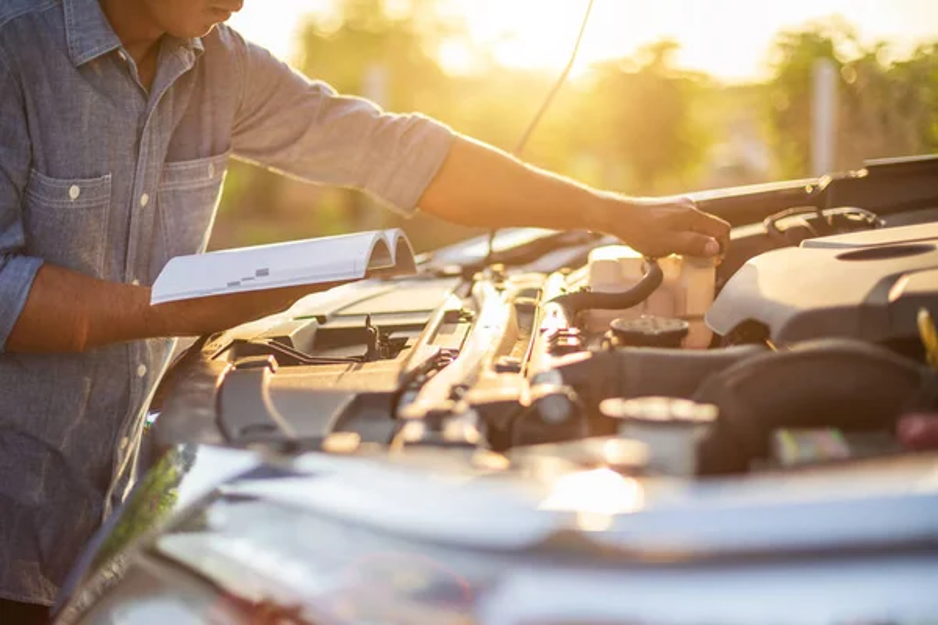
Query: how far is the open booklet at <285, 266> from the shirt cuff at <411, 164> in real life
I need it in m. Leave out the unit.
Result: 0.49
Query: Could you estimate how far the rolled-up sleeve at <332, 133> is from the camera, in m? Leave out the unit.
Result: 1.98
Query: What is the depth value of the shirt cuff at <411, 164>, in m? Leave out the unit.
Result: 1.96
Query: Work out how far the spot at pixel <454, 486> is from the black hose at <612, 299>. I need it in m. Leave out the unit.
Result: 0.51
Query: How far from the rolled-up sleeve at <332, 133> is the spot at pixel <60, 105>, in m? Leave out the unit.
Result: 0.37
